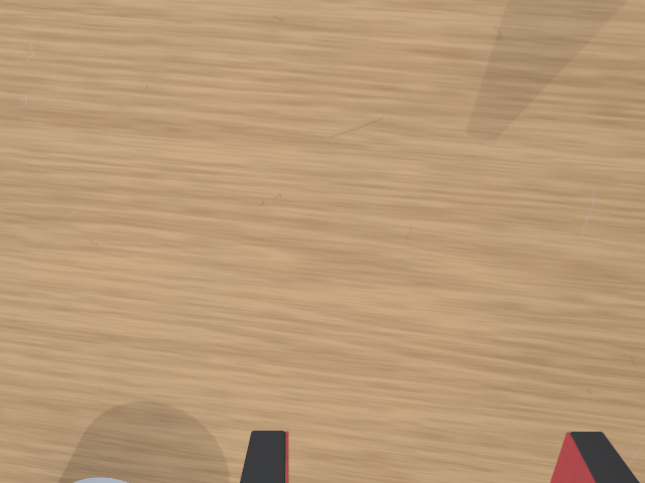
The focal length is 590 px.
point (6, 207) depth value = 19.3 cm
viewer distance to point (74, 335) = 20.0 cm
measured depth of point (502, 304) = 18.9 cm
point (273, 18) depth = 17.7 cm
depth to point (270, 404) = 20.0 cm
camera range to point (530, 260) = 18.5 cm
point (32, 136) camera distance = 18.8 cm
